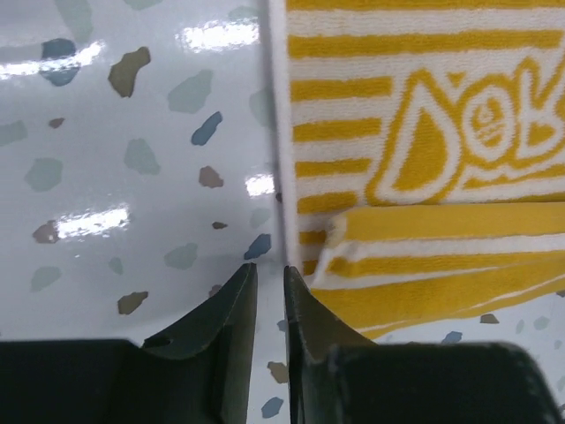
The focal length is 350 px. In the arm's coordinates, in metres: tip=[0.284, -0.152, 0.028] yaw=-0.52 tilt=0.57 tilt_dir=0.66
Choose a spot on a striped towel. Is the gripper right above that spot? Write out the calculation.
Striped towel: pixel (399, 267)
Where the gripper would land: (262, 255)
Error right in the image ≈ 0.062 m
Error up in the image ≈ -0.004 m
Image right, in the arm's axes = (cos(yaw), sin(yaw)) = (cos(-0.52), sin(-0.52)) = (0.868, -0.497)
Image up, in the arm's axes = (-sin(yaw), cos(yaw)) = (0.497, 0.868)
Move = error right × image right + error up × image up = 0.062 × (0.868, -0.497) + (-0.004) × (0.497, 0.868) = (0.052, -0.034) m
Target = tip + move = (0.284, -0.152) + (0.052, -0.034) = (0.336, -0.186) m
Length of the move = √(0.052² + (-0.034)²) = 0.062 m
Lined up (within 0.02 m)? 0.062 ≥ 0.02, so no
